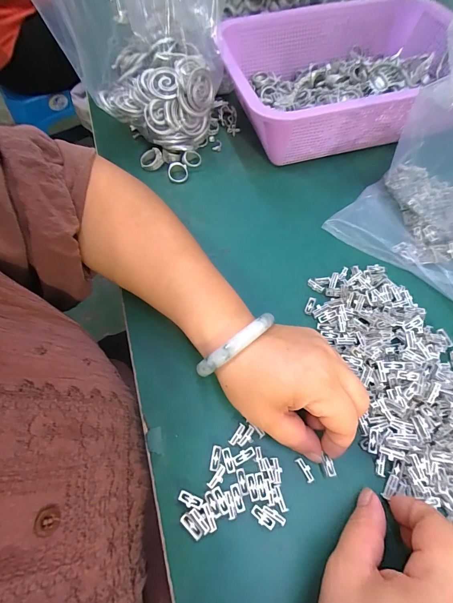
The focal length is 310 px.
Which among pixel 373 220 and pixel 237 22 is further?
pixel 237 22

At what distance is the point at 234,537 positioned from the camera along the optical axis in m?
0.20

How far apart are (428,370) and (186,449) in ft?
0.64

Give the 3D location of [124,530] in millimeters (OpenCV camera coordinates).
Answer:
(-66, 149, 200)

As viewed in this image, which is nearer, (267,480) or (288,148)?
(267,480)

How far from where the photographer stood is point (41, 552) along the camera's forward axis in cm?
16.0

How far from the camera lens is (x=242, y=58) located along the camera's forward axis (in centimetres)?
41.0

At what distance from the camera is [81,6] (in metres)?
0.29

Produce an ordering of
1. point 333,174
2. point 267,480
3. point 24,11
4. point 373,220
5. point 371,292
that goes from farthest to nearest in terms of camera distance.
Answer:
point 24,11
point 333,174
point 373,220
point 371,292
point 267,480

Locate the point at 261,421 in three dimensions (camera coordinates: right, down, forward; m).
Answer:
(0.023, 0.078, 0.201)

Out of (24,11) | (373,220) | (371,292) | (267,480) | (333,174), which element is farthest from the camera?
(24,11)

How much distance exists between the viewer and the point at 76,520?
0.572 ft

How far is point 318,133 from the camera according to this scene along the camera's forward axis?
334 mm

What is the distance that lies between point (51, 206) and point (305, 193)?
0.26m

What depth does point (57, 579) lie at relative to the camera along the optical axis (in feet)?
0.52

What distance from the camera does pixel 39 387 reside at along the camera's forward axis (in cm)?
18.5

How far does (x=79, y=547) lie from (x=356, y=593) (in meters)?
0.15

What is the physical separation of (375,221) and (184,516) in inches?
12.35

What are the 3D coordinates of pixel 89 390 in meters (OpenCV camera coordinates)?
(-0.094, 0.061, 0.211)

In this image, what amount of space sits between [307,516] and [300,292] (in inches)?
6.87

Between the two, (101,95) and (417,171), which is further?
(101,95)

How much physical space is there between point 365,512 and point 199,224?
0.28m

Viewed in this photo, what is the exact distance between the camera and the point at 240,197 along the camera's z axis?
349mm
